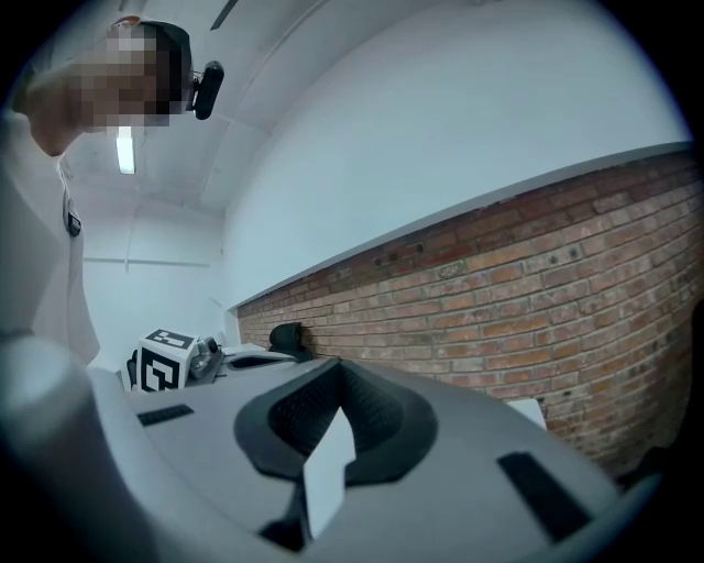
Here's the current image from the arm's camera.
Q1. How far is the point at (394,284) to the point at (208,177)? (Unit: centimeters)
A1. 249.8 cm

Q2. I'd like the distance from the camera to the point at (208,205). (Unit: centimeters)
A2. 195.8 cm

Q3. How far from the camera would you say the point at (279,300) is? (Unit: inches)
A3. 48.5 in

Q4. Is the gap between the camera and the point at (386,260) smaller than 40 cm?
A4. Nope

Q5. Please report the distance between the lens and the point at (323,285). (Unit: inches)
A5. 36.5 in

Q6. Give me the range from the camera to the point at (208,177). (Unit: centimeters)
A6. 150.9 cm

